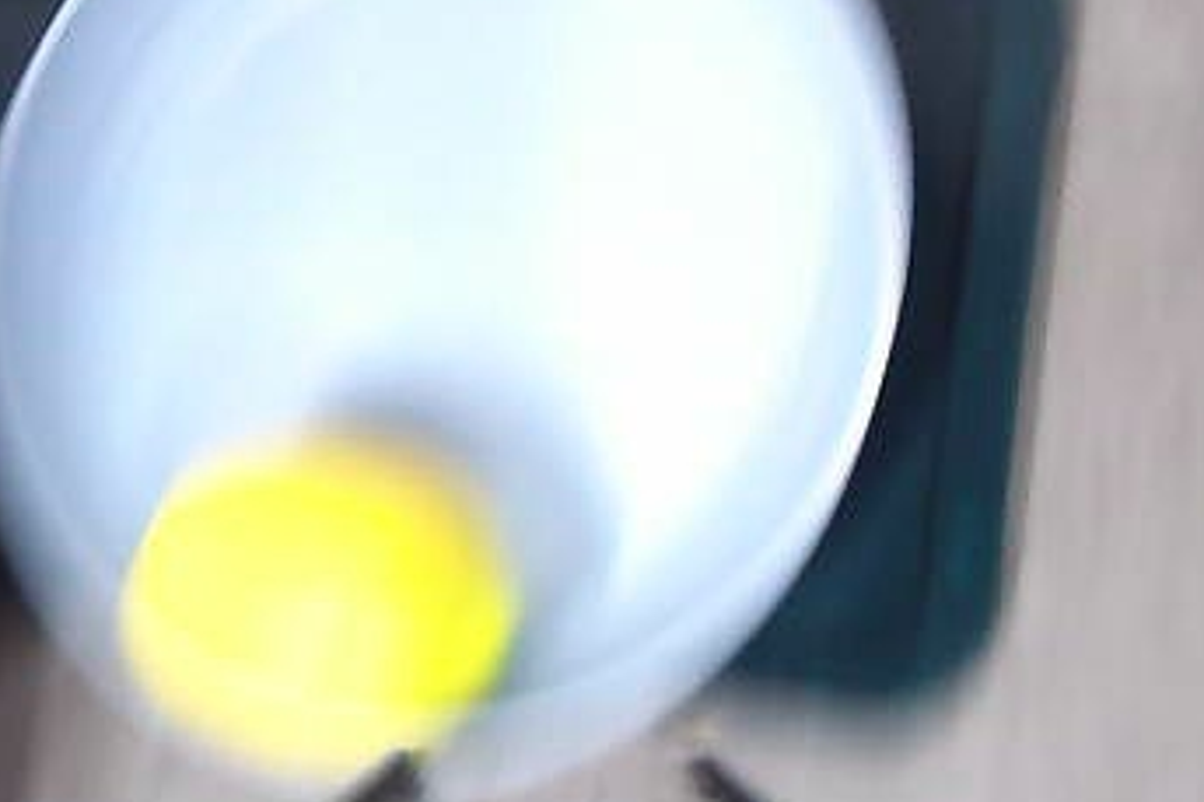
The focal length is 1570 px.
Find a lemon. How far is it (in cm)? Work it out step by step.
Location: (320, 597)
Opposite edges: (133, 666), (498, 544)
Size in pixels = √((498 - 133)² + (666 - 544)²) = 385 px
True size ≈ 7.2 cm
Distance = focal length · true size / size in pixels = 1570 · 7.2 / 385 = 29.4 cm
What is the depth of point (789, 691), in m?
0.294
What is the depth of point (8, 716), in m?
0.365
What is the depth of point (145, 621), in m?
0.286
